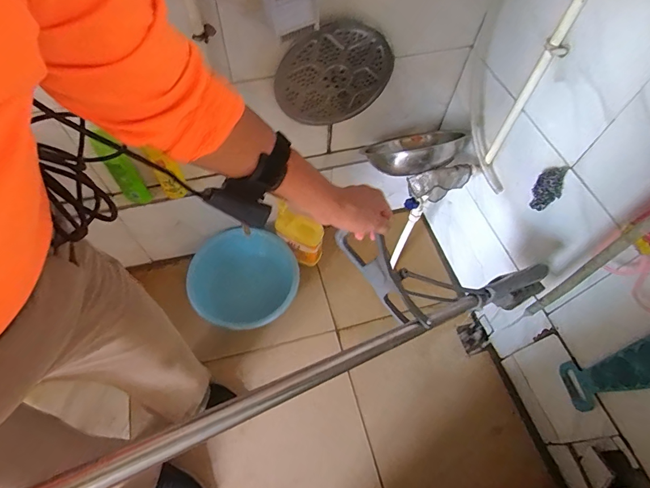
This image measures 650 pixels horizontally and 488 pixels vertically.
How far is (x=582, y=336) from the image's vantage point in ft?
2.764

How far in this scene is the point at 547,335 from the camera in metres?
0.947

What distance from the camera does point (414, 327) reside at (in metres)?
0.532

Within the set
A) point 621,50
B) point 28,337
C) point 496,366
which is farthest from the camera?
point 496,366

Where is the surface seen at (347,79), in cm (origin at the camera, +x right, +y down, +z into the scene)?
(5.4, -38.6, 91.7)

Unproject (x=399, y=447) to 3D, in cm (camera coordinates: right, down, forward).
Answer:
(20.3, 55.4, 106.2)

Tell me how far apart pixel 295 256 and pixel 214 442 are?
55.3 cm

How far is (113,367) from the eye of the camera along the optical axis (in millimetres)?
552

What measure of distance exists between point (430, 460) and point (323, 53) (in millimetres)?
1060

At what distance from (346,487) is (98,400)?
0.704m

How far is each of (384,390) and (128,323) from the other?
795 millimetres

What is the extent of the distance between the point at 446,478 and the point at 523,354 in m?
0.382

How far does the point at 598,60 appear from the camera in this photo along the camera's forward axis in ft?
2.182

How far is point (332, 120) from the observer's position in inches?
39.78

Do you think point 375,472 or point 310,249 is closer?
point 375,472

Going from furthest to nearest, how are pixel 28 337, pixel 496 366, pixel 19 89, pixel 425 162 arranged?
pixel 496 366, pixel 425 162, pixel 28 337, pixel 19 89

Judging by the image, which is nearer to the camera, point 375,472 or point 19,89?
point 19,89

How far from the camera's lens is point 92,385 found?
42.48 inches

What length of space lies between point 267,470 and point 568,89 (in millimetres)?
1090

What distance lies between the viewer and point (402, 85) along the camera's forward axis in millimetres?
1004

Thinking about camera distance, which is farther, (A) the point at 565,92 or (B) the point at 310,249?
(B) the point at 310,249

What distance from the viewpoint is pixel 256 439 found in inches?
40.46

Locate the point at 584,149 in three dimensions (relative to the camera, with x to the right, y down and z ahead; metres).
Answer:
(0.497, -0.181, 0.747)
